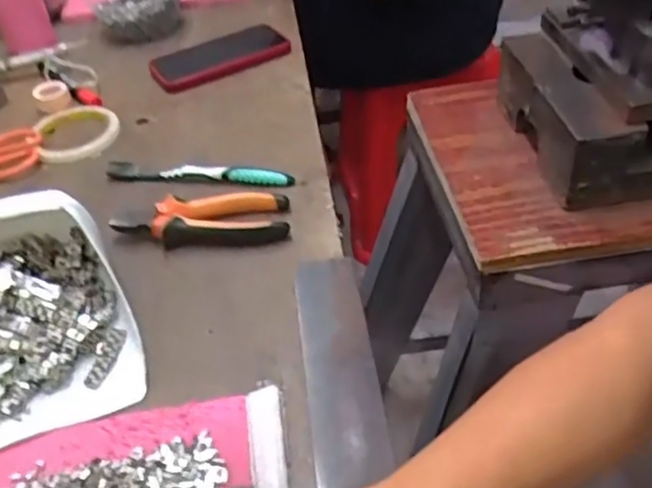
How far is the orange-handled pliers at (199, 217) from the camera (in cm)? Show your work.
Edges: (114, 229), (288, 223)
Actual size across the view: about 15.2 cm
Size in pixels = sqrt((288 - 114)^2 + (229 - 223)^2) = 174 px
Focal length: about 660 px
Depth = focal length * actual size / size in pixels = 660 * 15.2 / 174 = 57.7 cm
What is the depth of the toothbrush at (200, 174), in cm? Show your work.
Edges: (107, 170), (294, 178)
Actual size across the view: about 18.1 cm
Size in pixels = sqrt((294 - 107)^2 + (178 - 170)^2) = 187 px
Depth = focal length * actual size / size in pixels = 660 * 18.1 / 187 = 63.9 cm
